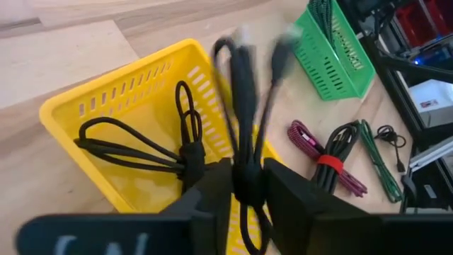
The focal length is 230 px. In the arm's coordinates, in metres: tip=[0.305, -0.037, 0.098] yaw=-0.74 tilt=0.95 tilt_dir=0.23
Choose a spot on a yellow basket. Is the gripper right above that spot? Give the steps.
Yellow basket: at (106, 106)
Going straight down, the gripper lands at: (162, 191)
Error right in the image ≈ -0.056 m
Error up in the image ≈ 0.046 m
Image right, in the arm's axes = (cos(yaw), sin(yaw)) = (cos(-0.74), sin(-0.74)) = (0.738, -0.674)
Image up, in the arm's axes = (-sin(yaw), cos(yaw)) = (0.674, 0.738)
Move = error right × image right + error up × image up = -0.056 × (0.738, -0.674) + 0.046 × (0.674, 0.738) = (-0.010, 0.072) m
New position = tip + move = (0.305, -0.037) + (-0.010, 0.072) = (0.295, 0.035) m
Distance to move = √((-0.010)² + 0.072²) = 0.073 m
Lined up (within 0.02 m)? 0.073 ≥ 0.02, so no
